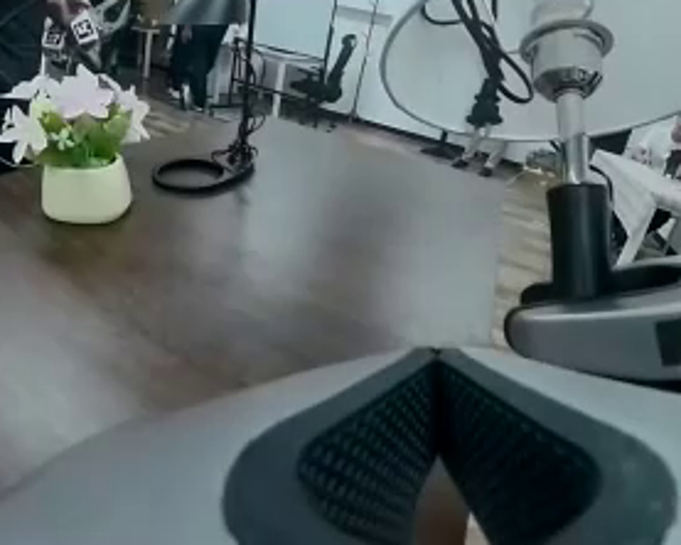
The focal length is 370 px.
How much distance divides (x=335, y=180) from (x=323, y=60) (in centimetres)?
276.0

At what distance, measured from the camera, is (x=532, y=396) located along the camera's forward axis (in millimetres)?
81

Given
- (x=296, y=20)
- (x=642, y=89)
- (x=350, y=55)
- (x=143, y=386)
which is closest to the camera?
(x=642, y=89)

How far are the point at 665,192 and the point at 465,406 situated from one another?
1894 millimetres

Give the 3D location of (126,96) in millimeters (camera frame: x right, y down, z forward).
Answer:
(-308, -222, 461)

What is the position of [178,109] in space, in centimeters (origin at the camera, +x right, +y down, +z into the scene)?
(-172.7, -156.6, 352.2)

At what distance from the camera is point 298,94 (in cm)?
371.8

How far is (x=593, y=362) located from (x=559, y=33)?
7.55 inches

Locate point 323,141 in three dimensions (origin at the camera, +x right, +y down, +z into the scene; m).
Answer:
(-0.056, -0.356, 0.984)

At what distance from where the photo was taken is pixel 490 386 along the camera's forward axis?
0.091m

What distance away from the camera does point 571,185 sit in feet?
0.547

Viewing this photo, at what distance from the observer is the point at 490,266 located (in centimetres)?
55.0

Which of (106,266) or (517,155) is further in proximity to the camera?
(517,155)

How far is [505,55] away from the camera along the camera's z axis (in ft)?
0.703

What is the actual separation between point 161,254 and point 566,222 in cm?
44.7

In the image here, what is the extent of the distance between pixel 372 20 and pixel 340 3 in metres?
0.456

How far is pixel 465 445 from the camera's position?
0.104m

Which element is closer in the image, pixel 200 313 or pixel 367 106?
pixel 200 313

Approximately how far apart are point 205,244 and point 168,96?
13.955 feet

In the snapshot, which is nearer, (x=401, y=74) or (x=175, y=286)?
(x=401, y=74)

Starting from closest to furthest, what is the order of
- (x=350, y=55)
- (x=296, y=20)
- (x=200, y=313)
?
(x=200, y=313) → (x=296, y=20) → (x=350, y=55)

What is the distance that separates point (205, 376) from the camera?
33.4cm

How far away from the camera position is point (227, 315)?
40.0 cm
